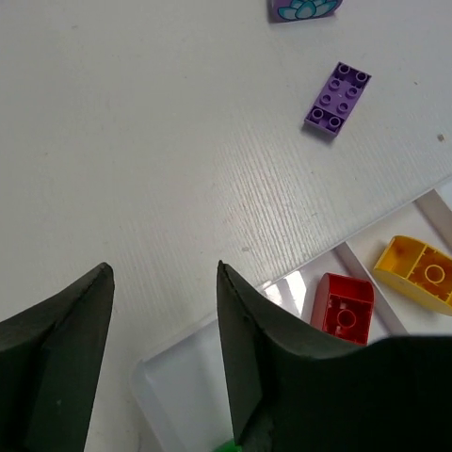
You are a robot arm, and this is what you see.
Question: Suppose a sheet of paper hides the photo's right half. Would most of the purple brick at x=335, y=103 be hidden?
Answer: Yes

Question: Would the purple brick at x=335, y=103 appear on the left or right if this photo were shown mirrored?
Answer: Left

